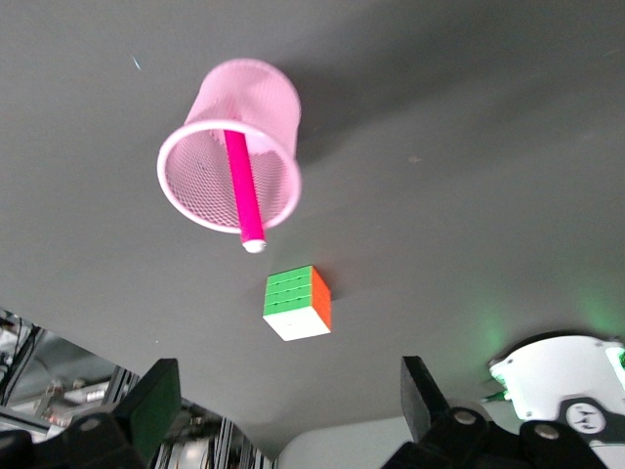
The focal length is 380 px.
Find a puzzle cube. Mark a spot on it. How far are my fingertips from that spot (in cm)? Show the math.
Where the fingertips would meet: at (291, 381), depth: about 16.4 cm
Puzzle cube: at (298, 312), depth: about 42.0 cm
Forward = object depth - fingertip depth = 42.0 - 16.4 = 25.6 cm
Right of the fingertips: about -0.9 cm
Down from the fingertips: about 1.9 cm
Straight-line distance = sqrt(forward^2 + right^2 + down^2) = sqrt(25.6^2 + (-0.9)^2 + 1.9^2) = 25.7 cm
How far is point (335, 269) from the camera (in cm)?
45.8
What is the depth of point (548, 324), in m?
0.542
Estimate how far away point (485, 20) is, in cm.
25.8
